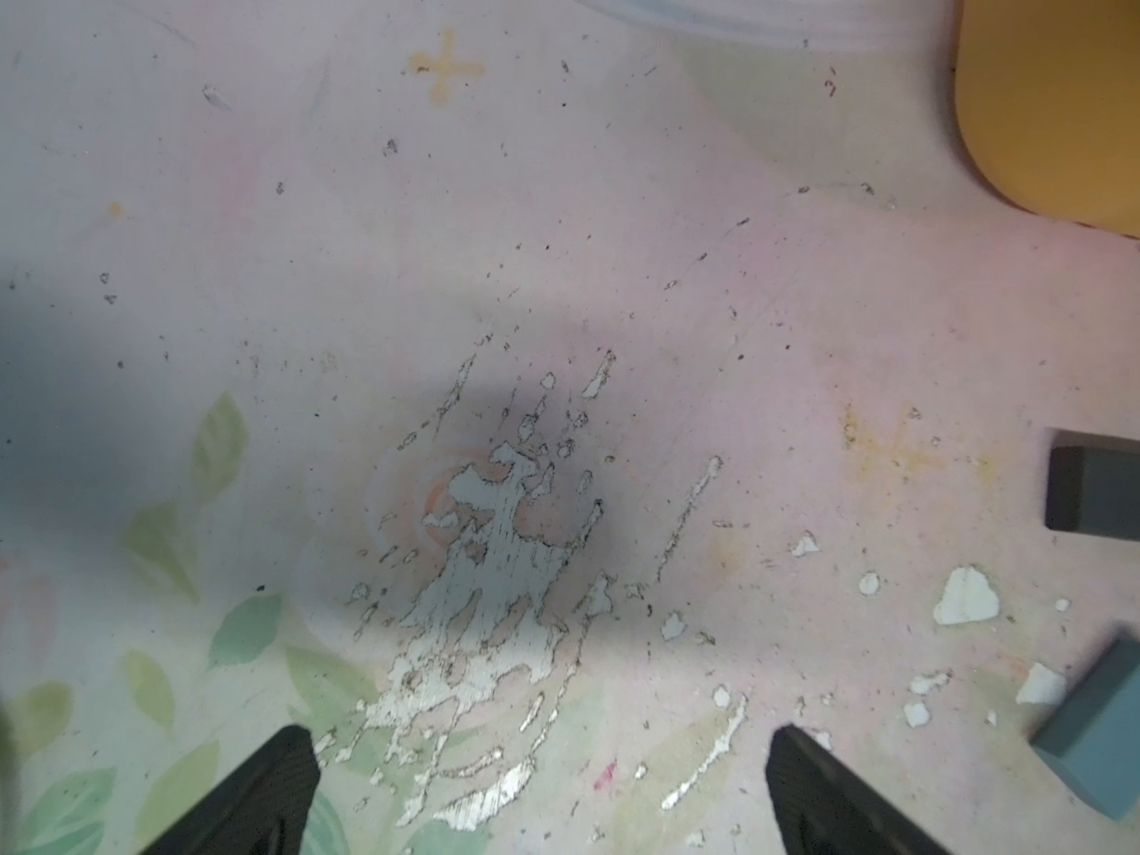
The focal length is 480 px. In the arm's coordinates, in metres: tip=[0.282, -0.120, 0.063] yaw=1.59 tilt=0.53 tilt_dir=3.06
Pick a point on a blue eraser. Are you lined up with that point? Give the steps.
Blue eraser: pixel (1098, 734)
Spot straight below the gripper: (538, 634)
Gap right in the picture ~ 0.165 m
Gap up in the picture ~ -0.026 m
Picture right, in the arm's axes = (cos(yaw), sin(yaw)) = (cos(1.59), sin(1.59)) = (-0.019, 1.000)
Picture up, in the arm's axes = (-sin(yaw), cos(yaw)) = (-1.000, -0.019)
Move = gap right * picture right + gap up * picture up = 0.165 * (-0.019, 1.000) + (-0.026) * (-1.000, -0.019) = (0.023, 0.165) m
Goal = tip + move = (0.282, -0.120) + (0.023, 0.165) = (0.305, 0.045) m
Distance to move = sqrt(0.023**2 + 0.165**2) = 0.167 m
Lined up (within 0.02 m)? 0.167 >= 0.02, so no
